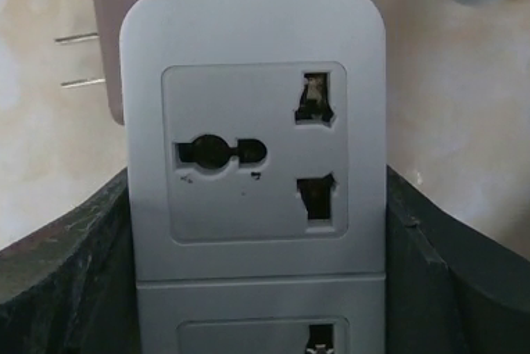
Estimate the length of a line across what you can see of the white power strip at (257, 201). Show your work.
Real size: about 4.8 cm
Opposite edges: (131, 201), (385, 201)
Size in pixels = 385 - 131 = 254 px
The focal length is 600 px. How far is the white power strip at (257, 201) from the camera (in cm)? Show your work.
Distance from the camera = focal length * real size / size in pixels = 600 * 4.8 / 254 = 11.3 cm
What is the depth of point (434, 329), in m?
0.088
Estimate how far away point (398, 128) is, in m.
0.184
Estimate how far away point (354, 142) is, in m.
0.114
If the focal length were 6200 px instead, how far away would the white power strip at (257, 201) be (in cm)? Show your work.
Distance from the camera = focal length * real size / size in pixels = 6200 * 4.8 / 254 = 117.2 cm
